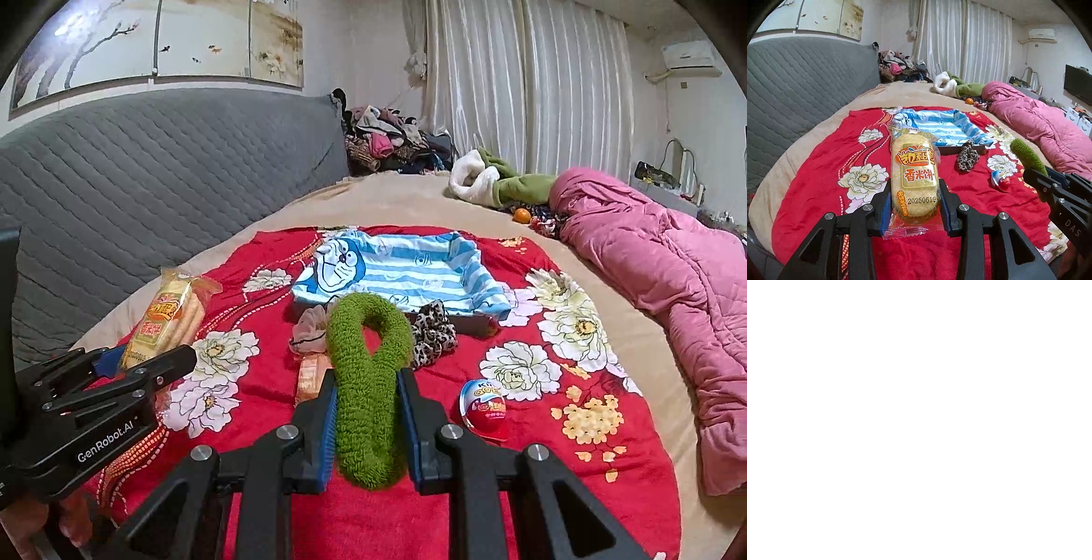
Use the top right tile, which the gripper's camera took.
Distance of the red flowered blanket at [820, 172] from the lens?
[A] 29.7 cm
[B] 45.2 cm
A
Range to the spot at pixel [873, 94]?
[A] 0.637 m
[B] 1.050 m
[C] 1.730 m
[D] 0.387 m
B
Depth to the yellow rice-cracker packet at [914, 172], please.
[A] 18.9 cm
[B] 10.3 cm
B
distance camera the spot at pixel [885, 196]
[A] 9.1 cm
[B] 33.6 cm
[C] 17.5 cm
A
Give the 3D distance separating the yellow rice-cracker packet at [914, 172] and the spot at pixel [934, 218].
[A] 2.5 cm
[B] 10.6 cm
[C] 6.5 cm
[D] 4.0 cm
D
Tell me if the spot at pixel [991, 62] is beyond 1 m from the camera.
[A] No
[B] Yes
B
